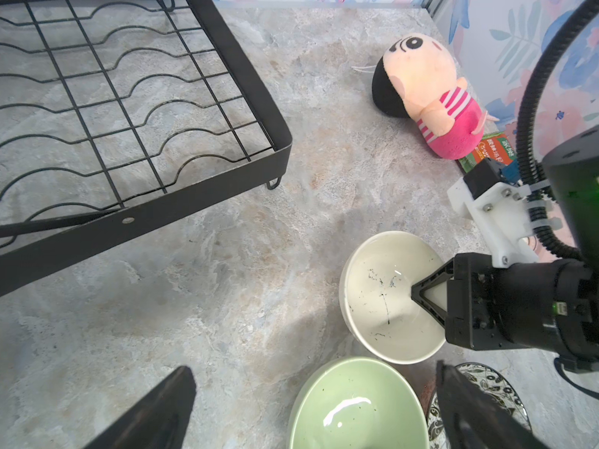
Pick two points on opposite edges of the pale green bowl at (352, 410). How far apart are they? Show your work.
Real size ≈ 10.9 cm
Edge pixels: (293, 405), (420, 405)
Size in the image = 420 − 293 = 127 px
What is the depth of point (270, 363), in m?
0.248
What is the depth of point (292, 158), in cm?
32.1
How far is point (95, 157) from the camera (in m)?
0.256
